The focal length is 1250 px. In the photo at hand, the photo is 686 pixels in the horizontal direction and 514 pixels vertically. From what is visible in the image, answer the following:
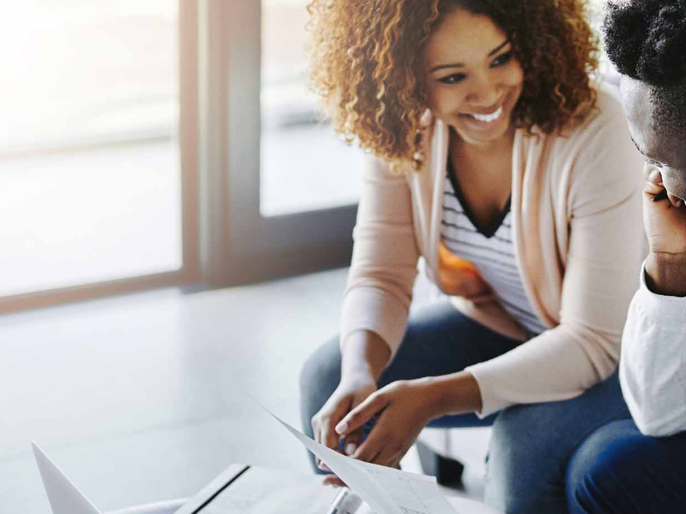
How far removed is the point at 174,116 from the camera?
10.5 feet

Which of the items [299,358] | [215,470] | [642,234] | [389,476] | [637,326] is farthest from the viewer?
[299,358]

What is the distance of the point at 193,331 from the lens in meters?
2.81

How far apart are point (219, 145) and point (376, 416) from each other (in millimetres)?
1638

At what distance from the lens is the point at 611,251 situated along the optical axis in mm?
1542

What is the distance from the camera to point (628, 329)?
1.39 m

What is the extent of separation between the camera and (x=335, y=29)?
5.34 feet

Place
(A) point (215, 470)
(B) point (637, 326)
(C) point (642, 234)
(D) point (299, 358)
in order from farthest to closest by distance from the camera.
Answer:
(D) point (299, 358)
(A) point (215, 470)
(C) point (642, 234)
(B) point (637, 326)

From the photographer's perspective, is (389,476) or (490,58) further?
(490,58)

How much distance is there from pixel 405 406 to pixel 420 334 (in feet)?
1.28

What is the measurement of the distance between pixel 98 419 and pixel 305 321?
65cm

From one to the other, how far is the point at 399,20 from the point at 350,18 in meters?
0.10

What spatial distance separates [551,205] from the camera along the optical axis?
1.59m

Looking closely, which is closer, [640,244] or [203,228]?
[640,244]

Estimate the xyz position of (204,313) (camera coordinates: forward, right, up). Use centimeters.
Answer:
(291, -32, -13)

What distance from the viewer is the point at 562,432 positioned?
1514mm

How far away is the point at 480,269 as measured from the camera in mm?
1769

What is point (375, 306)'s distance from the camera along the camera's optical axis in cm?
170

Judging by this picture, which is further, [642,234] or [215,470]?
[215,470]

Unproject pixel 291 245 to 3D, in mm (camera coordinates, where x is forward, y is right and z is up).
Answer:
(3163, -128, 29)

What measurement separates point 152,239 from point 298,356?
721 millimetres

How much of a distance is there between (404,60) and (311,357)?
0.50m

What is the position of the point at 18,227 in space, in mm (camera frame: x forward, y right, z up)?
(3267, -828, 75)
